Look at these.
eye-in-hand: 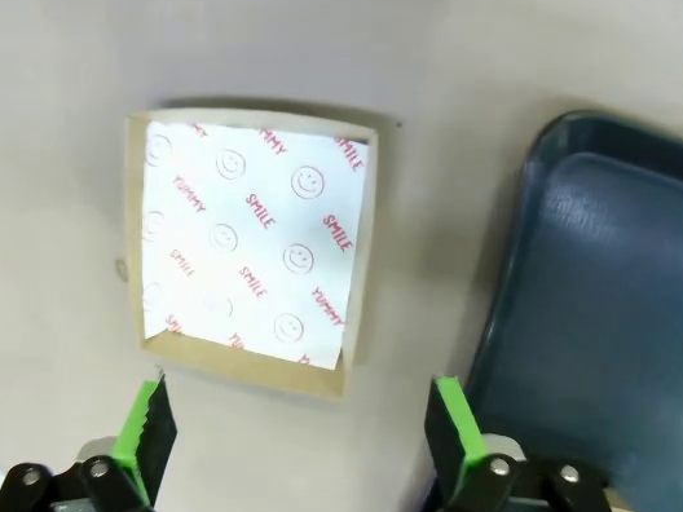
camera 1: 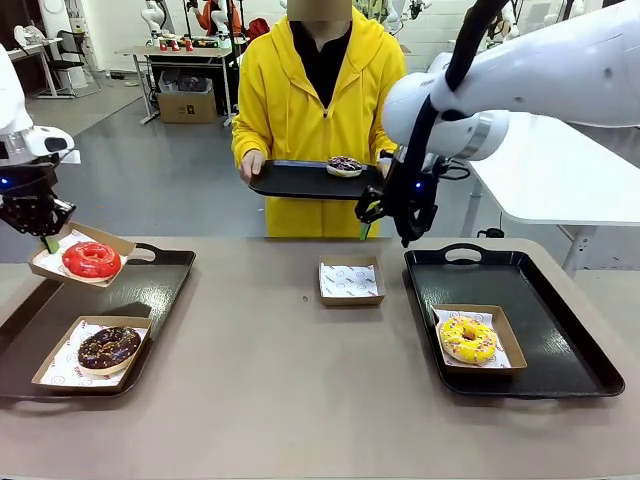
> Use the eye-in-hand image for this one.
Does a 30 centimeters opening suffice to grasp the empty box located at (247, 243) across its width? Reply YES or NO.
YES
